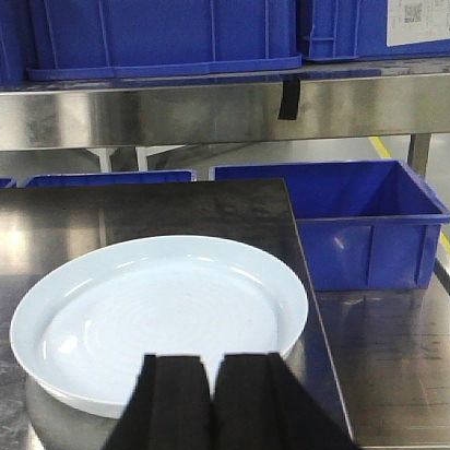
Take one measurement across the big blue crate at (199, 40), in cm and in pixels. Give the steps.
Physical size ≈ 31.6 cm
Opposite edges: (36, 40), (295, 40)
Size in pixels = 295 - 36 = 259 px
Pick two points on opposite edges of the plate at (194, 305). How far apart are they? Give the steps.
Physical size ≈ 18.5 cm
Opposite edges: (18, 361), (294, 274)
Size in pixels = √((294 - 18)² + (361 - 274)²) = 289 px
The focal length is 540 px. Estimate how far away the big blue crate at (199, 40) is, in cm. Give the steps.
Depth = focal length · physical size / size in pixels = 540 · 31.6 / 259 = 65.9 cm
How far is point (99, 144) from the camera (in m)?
0.566
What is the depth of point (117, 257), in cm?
41.3
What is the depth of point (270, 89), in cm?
53.2
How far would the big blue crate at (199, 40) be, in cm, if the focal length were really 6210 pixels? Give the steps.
Depth = focal length · physical size / size in pixels = 6210 · 31.6 / 259 = 757.7 cm
